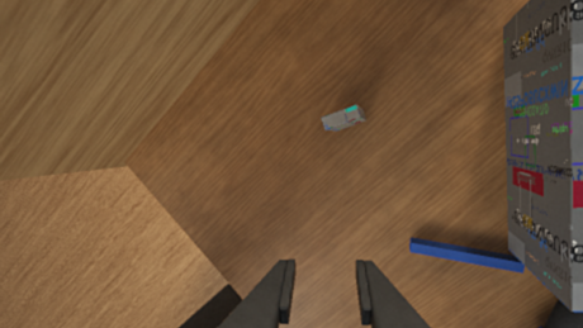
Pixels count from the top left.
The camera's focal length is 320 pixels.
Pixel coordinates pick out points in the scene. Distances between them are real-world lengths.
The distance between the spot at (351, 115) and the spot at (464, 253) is 21 cm.
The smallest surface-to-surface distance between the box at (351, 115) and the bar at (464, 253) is 16 cm.
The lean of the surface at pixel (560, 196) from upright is 0°.
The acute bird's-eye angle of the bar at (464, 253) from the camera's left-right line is 6°.
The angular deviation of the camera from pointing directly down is 19°.
